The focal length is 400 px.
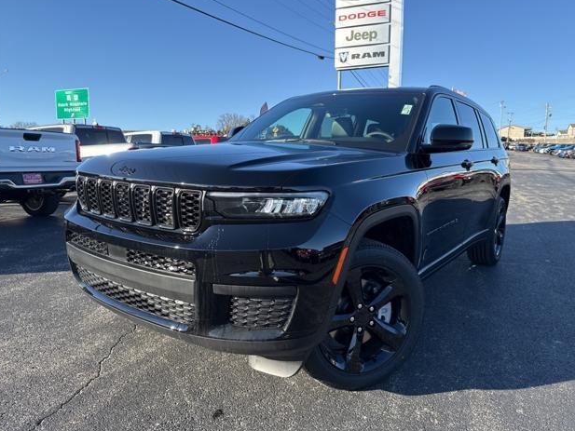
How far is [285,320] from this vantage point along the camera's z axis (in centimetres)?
180

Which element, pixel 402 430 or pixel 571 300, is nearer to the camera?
pixel 402 430

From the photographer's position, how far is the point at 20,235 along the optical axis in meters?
5.93

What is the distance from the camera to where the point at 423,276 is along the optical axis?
2.80 metres

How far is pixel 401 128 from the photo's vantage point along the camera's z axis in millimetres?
2819

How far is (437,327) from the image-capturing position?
3.13 meters

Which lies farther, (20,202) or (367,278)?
(20,202)

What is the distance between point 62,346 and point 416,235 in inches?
98.2

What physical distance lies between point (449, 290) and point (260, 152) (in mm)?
2604

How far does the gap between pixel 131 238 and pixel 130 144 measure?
29.6ft

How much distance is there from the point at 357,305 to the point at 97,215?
1.56m

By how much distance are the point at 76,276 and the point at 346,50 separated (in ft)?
60.9

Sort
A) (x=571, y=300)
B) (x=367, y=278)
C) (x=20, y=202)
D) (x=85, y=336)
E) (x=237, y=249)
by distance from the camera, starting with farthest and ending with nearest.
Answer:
(x=20, y=202) → (x=571, y=300) → (x=85, y=336) → (x=367, y=278) → (x=237, y=249)

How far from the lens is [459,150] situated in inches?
126

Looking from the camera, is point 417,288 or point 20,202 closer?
point 417,288

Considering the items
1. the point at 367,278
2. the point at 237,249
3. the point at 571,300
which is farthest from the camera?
the point at 571,300

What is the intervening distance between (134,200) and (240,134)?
170 centimetres

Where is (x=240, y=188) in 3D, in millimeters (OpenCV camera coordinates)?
(-208, -121, 1787)

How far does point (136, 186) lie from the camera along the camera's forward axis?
6.69 feet

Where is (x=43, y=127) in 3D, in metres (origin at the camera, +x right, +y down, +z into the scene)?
(-7.85, -2.85, 12.90)

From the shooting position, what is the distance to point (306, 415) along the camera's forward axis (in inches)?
83.0

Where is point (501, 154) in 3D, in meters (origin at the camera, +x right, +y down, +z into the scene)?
(2.55, -0.73, 4.71)

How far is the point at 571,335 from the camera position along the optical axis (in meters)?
3.03
